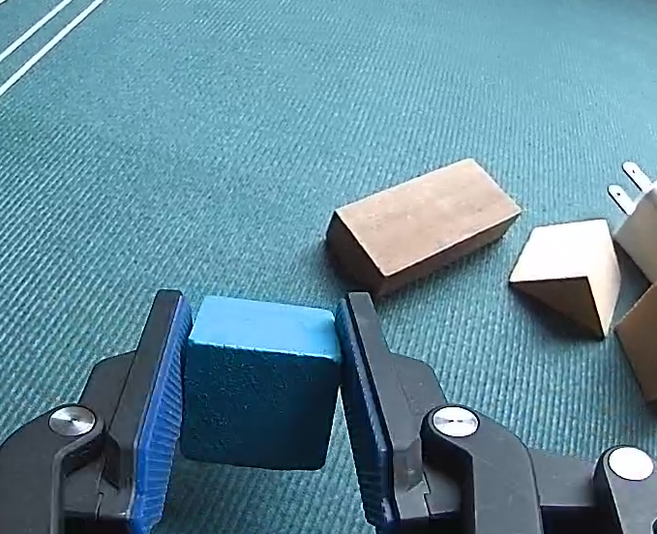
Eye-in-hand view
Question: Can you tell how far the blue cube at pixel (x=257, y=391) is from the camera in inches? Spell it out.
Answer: four inches

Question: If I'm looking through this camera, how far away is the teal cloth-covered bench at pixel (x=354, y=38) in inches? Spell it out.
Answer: ten inches

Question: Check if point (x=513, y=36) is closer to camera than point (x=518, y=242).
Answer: no

